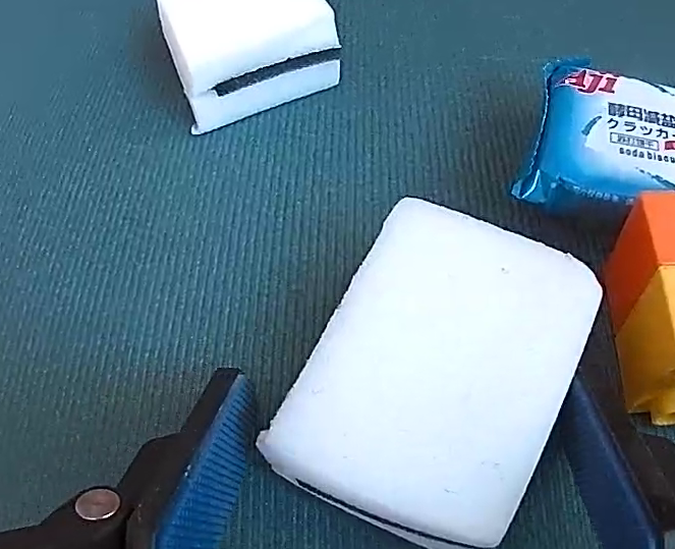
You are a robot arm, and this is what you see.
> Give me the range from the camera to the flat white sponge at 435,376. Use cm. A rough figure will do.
about 11 centimeters
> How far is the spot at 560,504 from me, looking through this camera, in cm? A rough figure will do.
about 12 centimeters
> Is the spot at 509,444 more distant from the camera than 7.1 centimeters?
yes
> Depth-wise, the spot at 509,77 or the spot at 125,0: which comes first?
the spot at 509,77
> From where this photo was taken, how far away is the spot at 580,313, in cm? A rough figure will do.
about 11 centimeters
